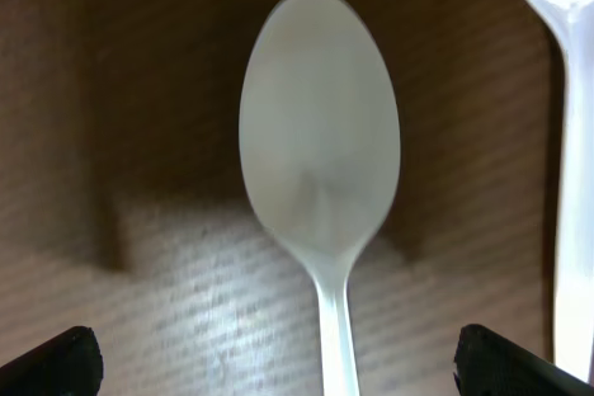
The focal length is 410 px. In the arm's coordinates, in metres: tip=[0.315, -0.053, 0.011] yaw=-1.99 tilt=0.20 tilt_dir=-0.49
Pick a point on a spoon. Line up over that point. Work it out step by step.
Spoon: at (320, 142)
Spot straight below the gripper: (268, 312)
Offset right in the image ≈ 0.013 m
Offset up in the image ≈ 0.047 m
Image right, in the arm's axes = (cos(yaw), sin(yaw)) = (cos(-1.99), sin(-1.99)) = (-0.407, -0.913)
Image up, in the arm's axes = (-sin(yaw), cos(yaw)) = (0.913, -0.407)
Move = offset right × image right + offset up × image up = 0.013 × (-0.407, -0.913) + 0.047 × (0.913, -0.407) = (0.038, -0.031) m
Goal = tip + move = (0.315, -0.053) + (0.038, -0.031) = (0.353, -0.084) m
Length of the move = √(0.038² + (-0.031)²) = 0.049 m
Lined up to begin with (within 0.02 m)? 0.049 ≥ 0.02, so no
